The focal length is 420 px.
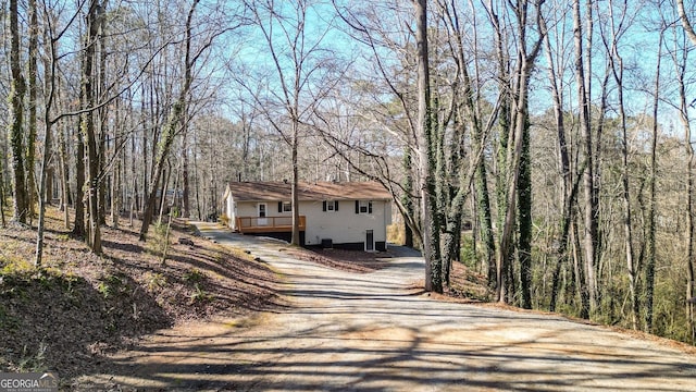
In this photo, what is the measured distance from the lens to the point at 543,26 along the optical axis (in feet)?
35.3

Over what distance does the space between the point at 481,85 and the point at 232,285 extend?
30.9ft

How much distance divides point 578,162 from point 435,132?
570 centimetres

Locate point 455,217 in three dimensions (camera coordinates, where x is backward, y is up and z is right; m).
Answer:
(-13.02, -0.66, 3.33)

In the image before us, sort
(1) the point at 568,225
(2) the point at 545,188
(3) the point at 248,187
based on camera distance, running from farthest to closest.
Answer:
(3) the point at 248,187 > (2) the point at 545,188 > (1) the point at 568,225

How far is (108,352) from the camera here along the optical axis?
5598 mm

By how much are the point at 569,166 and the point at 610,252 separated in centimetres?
575

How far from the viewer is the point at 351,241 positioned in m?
27.4

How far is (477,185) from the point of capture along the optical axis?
1716cm

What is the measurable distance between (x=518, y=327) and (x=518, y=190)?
7.22 meters

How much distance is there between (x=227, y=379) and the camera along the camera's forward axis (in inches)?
199

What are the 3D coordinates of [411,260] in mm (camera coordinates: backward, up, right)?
(-24016, -3714, 3651)

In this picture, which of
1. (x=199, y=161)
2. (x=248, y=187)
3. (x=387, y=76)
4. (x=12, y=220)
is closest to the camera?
(x=12, y=220)

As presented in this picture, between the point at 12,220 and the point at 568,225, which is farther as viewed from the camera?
the point at 568,225

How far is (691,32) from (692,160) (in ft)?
33.4

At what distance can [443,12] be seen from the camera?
39.8ft

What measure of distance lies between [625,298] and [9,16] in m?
21.2

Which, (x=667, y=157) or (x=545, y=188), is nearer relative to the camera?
(x=667, y=157)

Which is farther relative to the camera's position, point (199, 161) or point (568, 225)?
point (199, 161)

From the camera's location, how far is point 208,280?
999cm

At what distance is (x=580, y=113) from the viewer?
14.5 metres

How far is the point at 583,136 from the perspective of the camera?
45.8 ft

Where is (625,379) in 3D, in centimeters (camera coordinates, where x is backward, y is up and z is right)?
(-502, -220, 333)
